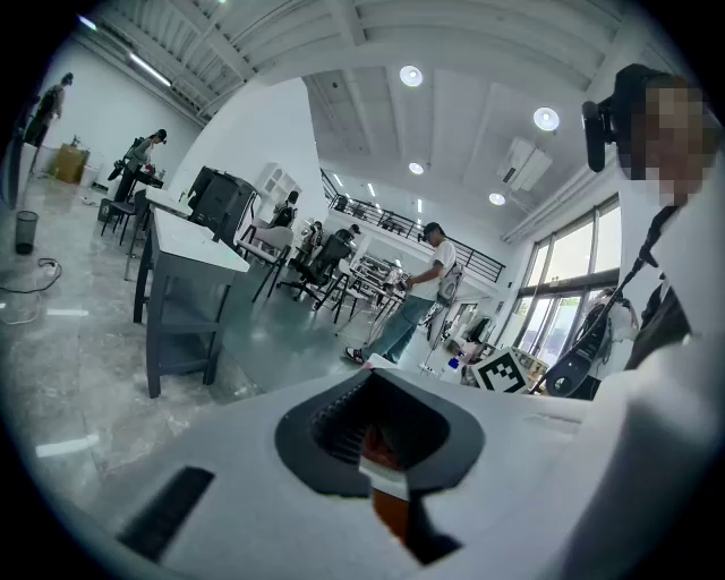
Along the viewing direction, how far away is point (359, 326)?
Answer: 8.3 ft
What's the depth to point (411, 355)?
Answer: 8.1 ft
I'm trying to figure out if point (325, 322) or point (305, 158) is closer to the camera. Which?
Answer: point (325, 322)
What's the camera depth reading for point (290, 329)?
Answer: 4.6 ft
Please report the distance between the lens and point (240, 199).
Answer: 5.5 ft
What's the distance from my viewpoint to point (245, 338)?
Answer: 3.0 ft
Distance of point (290, 329) relative to point (411, 355)?
Answer: 6.1 ft
Measure how far point (245, 338) and point (359, 326) are from each other.
Answer: 5.8 ft
